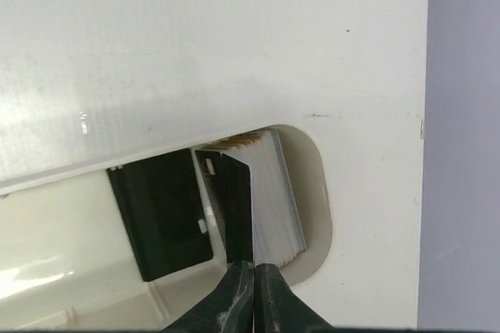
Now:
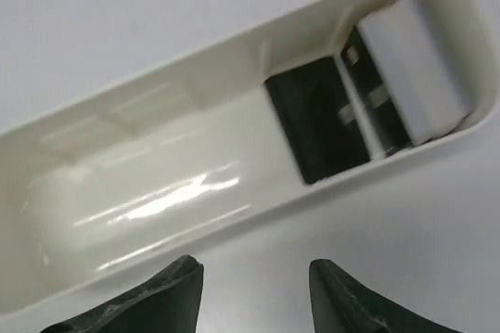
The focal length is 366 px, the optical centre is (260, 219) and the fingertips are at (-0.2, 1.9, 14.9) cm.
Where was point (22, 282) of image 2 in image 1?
out of view
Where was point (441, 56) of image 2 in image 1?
[290, 195]
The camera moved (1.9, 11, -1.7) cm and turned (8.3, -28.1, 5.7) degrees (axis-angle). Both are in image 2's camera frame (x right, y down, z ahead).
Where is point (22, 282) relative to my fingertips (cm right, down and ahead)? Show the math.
In image 1: out of view, so can't triangulate
Estimated depth ≈ 27.2 cm
Right of the camera ≈ -17.9 cm
Down from the camera ≈ 4.7 cm
Offset = (right, down, depth) − fingertips = (-17.9, 4.7, 27.2) − (-0.2, 1.9, 14.9) = (-17.7, 2.8, 12.3) cm
Between the fingers? no
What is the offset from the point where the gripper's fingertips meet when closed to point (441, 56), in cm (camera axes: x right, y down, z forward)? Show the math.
In image 1: (290, 195)
Lens distortion: small
Without the rotation = (290, 195) rotated by (-8.3, 28.1, -5.7) degrees = (495, 236)
Parallax in y = 236 − 56 = 180 px
Pixels from centre = 236 − 219 = 17 px
Depth = (focal length × move down − pixels from centre × move ahead) / parallax = (366 × 11 − 17 × (-1.7)) / 180 = (4026 − (-28.9)) / 180 = 4054.9 / 180 = 22.5 cm
Right of the camera ≈ 11.2 cm
Down from the camera ≈ -10.3 cm
Offset = (right, down, depth) − fingertips = (11.2, -10.3, 22.5) − (-0.2, 1.9, 14.9) = (11.4, -12.2, 7.6) cm
Between the fingers? no
